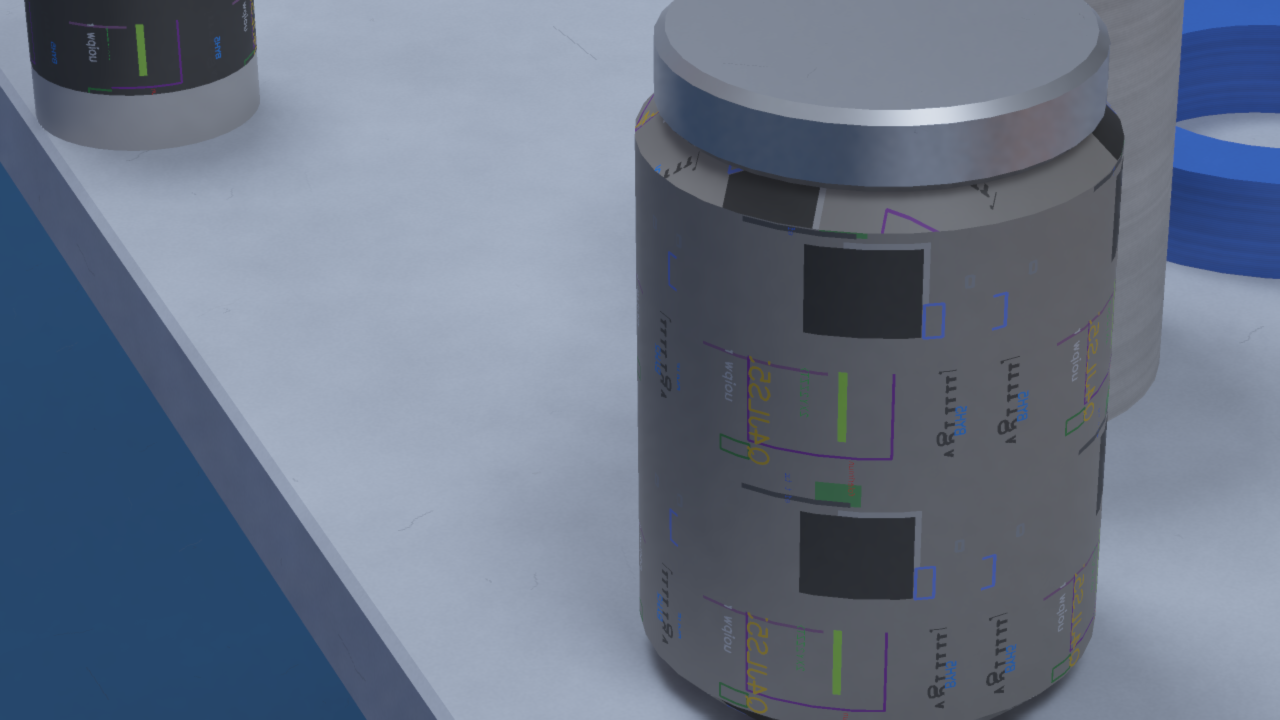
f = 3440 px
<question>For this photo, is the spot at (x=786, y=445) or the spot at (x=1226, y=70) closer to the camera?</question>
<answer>the spot at (x=786, y=445)</answer>
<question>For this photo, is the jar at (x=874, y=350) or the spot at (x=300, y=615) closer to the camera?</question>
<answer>the jar at (x=874, y=350)</answer>
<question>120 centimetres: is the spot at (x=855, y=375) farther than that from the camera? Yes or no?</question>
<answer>no</answer>
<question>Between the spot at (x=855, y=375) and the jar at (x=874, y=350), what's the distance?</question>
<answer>0.6 centimetres</answer>
